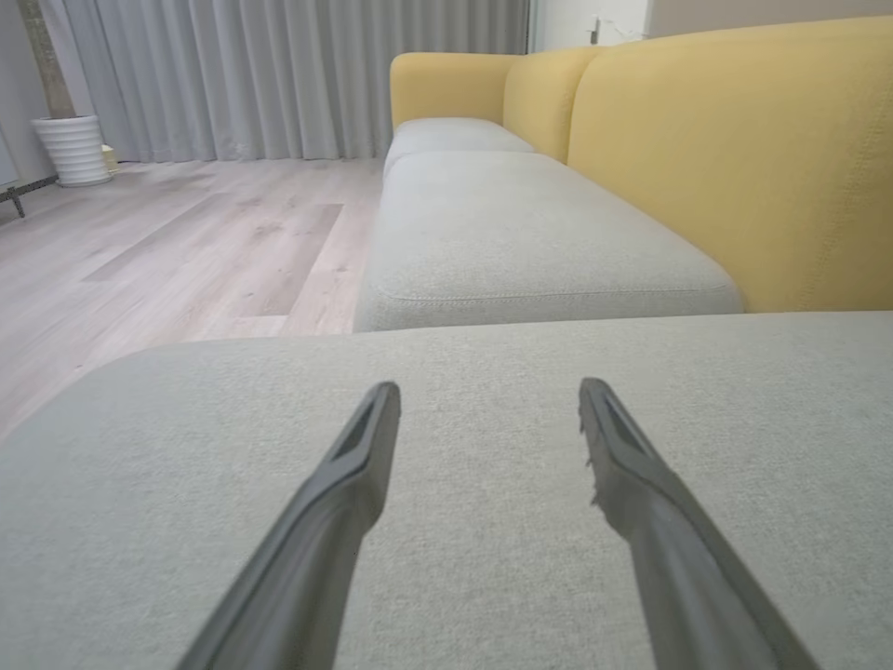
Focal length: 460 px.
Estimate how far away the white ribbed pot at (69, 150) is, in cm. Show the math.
Physical size: about 27.8 cm
Opposite edges: (50, 155), (101, 143)
Size in the image = sqrt((101 - 50)^2 + (155 - 143)^2) = 52 px
Distance from the camera = focal length * physical size / size in the image = 460 * 27.8 / 52 = 245.9 cm
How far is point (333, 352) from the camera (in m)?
0.400
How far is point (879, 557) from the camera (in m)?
0.220
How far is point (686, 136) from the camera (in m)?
0.850
